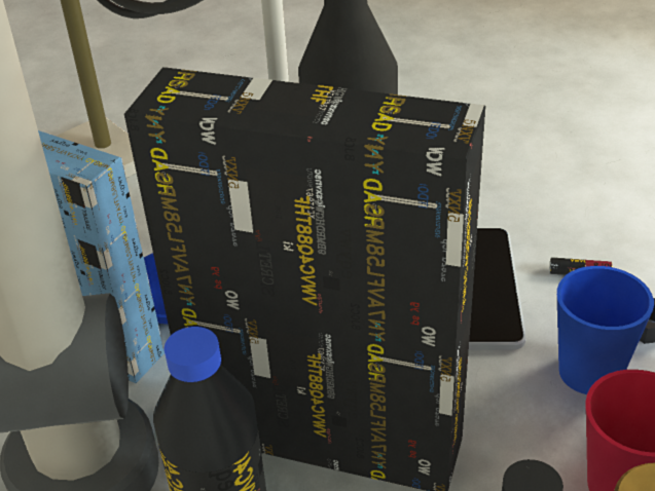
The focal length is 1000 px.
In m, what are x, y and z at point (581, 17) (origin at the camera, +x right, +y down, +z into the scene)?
(0.300, -0.269, 1.191)

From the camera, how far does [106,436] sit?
0.660 m

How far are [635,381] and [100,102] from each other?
0.575m

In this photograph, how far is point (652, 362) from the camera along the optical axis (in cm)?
76.7

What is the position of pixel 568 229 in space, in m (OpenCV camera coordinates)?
(0.214, -0.014, 0.893)

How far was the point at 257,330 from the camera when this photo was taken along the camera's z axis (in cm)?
63.0

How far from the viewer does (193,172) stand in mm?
560

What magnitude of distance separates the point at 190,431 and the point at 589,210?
496mm

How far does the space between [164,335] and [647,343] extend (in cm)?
38.5

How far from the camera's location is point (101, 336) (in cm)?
59.9

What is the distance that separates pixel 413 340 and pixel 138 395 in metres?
0.267

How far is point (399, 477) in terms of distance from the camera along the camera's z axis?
2.239 ft

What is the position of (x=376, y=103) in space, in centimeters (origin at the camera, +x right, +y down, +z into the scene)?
(2.7, -7.7, 54.3)

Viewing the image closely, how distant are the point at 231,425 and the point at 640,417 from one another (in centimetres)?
28.8

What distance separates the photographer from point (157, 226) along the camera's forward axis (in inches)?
23.51

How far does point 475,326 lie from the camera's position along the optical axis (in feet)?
2.604

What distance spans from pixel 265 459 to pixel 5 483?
180 millimetres

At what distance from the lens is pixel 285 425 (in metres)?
0.685
